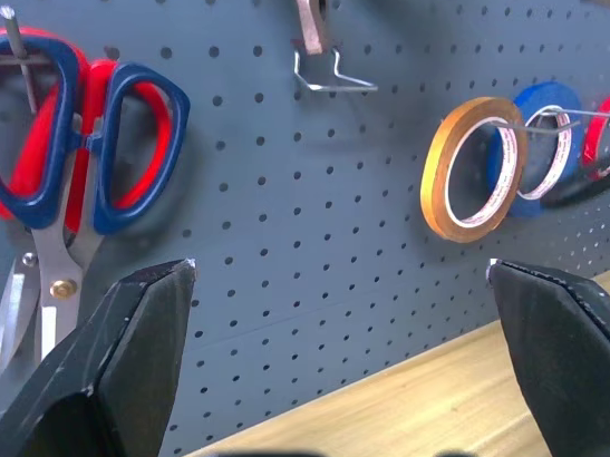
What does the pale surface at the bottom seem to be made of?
Light-coloured wood
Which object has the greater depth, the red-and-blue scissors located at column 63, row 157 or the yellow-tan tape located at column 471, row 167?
The yellow-tan tape.
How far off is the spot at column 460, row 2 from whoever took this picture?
Roughly 11.2 inches.
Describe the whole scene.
A grey pegboard fills most of the tilted view, with red and blue handled scissors hanging on the left and rolls of tape in yellow-tan, blue and red on the right. A metal clip or hook hangs near the top, and a pale wooden surface runs along the bottom. Two dark gripper fingers reach in from the lower corners.
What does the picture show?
A gripper's dark jaws are in front of a grey pegboard with scissors and rolls of tape hanging on it.
